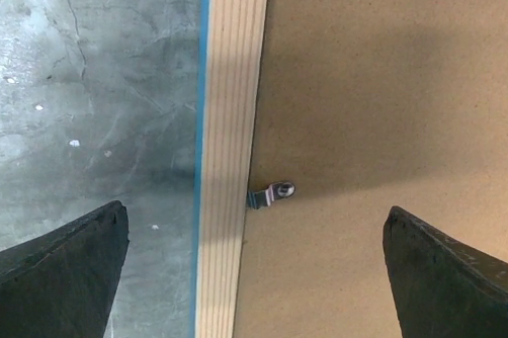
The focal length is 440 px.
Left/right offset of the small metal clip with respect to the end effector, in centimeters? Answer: 1 right
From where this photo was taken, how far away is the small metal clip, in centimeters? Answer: 16
